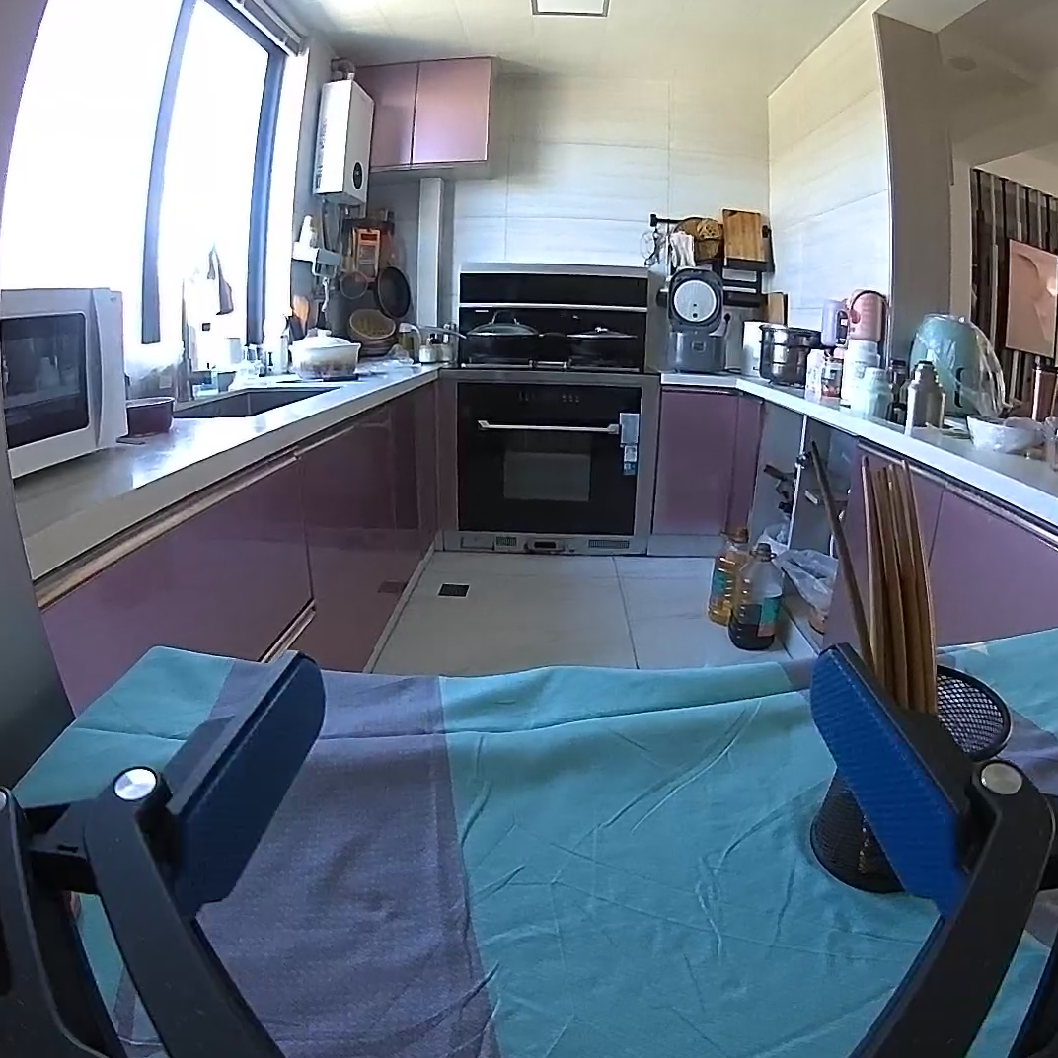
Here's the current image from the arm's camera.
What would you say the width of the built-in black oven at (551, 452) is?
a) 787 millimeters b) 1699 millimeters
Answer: a)
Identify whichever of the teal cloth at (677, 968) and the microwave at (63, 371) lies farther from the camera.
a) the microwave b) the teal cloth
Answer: a)
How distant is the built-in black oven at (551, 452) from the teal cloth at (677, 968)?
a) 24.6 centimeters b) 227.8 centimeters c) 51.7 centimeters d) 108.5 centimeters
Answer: b)
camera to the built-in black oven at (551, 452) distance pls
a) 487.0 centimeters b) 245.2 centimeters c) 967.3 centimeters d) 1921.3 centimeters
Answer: b)
